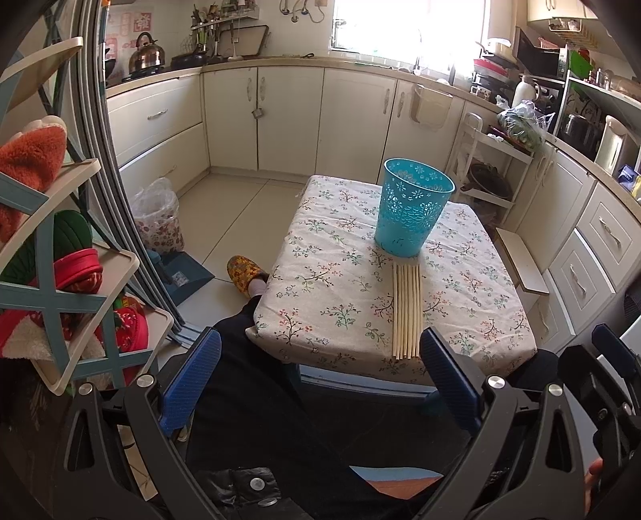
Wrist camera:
Query: I need the actual distance from the point at 121,283 to the point at 170,119, not the on-screen one.
A: 2180 mm
B: 1164 mm
C: 332 mm
D: 621 mm
Result: B
Query: dist the point at 142,274 to the point at 319,305?
A: 1789 mm
B: 933 mm
C: 487 mm
Result: C
Query: What's nearer the camera in this picture, the point at 150,93 or the point at 240,108?
A: the point at 240,108
B: the point at 150,93
Result: B
Query: From the camera, how far is the point at 319,305?
A: 362 mm
B: 176 mm
C: 86 mm
D: 42 mm
Result: A
